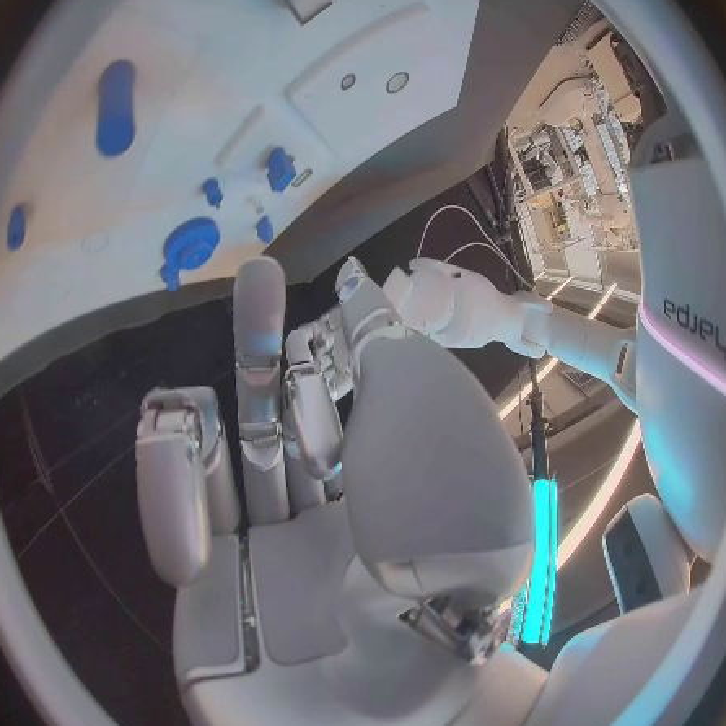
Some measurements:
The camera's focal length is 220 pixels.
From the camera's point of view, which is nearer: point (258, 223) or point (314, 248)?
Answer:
point (258, 223)
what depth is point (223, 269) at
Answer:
roughly 28.7 centimeters
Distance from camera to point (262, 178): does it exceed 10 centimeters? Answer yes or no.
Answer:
yes
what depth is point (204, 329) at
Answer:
roughly 71.2 centimeters
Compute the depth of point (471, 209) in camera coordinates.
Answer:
roughly 61.2 centimeters
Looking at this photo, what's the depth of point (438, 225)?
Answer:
roughly 64.6 centimeters
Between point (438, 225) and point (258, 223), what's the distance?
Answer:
roughly 59.8 centimeters
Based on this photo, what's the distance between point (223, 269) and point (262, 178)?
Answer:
roughly 17.1 centimeters
